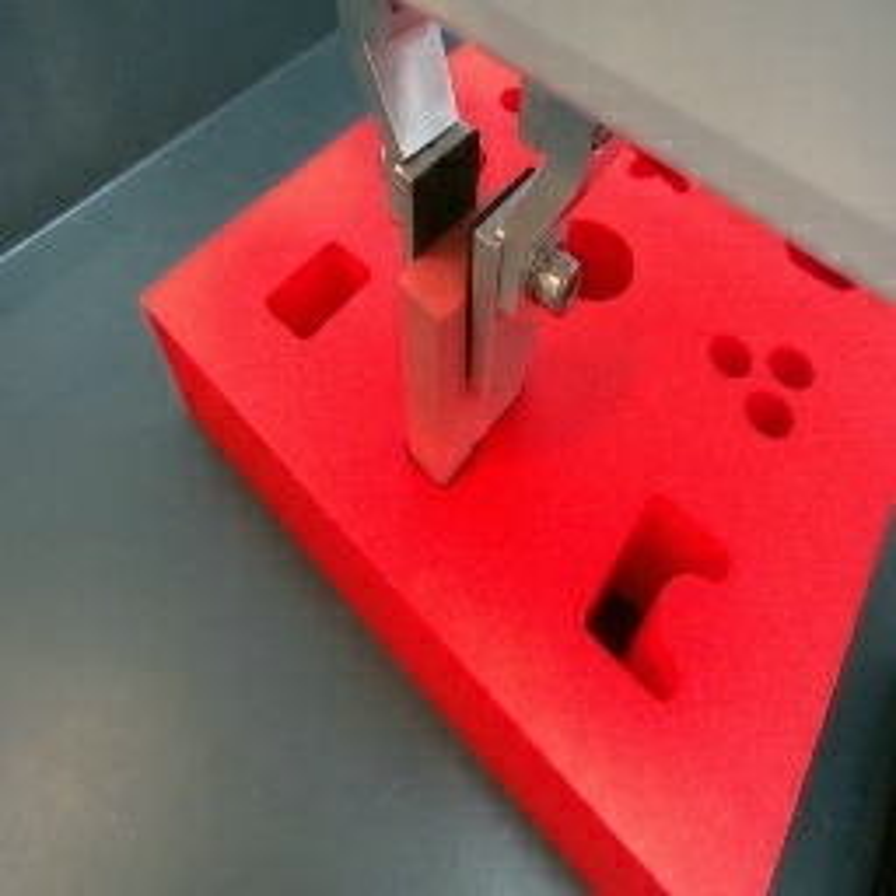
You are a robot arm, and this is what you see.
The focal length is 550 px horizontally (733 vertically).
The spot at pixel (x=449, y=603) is 4.8cm above the table.
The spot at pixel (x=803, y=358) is 4.8cm above the table.
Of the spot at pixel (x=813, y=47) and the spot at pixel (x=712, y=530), the spot at pixel (x=712, y=530) is lower.
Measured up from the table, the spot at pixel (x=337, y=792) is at 0.0cm.
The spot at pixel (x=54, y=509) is 0.0cm above the table.
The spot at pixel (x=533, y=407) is 4.8cm above the table.
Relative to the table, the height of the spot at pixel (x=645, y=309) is 4.9cm.
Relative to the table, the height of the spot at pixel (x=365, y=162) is 4.9cm.
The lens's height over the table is 18.3cm.
